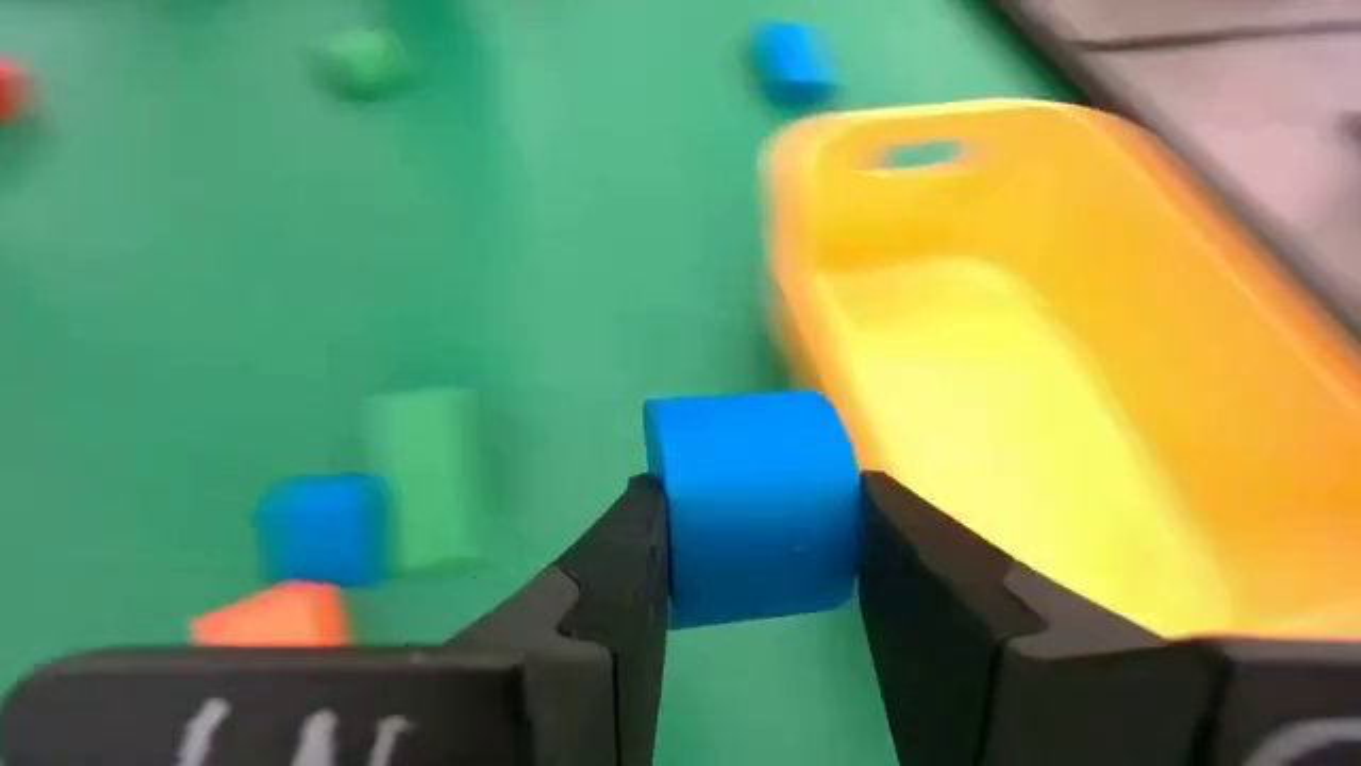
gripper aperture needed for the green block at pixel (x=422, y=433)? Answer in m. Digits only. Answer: 0.031
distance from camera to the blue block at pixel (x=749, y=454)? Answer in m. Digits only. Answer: 0.099
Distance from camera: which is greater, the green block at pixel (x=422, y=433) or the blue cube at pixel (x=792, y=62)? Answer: blue cube
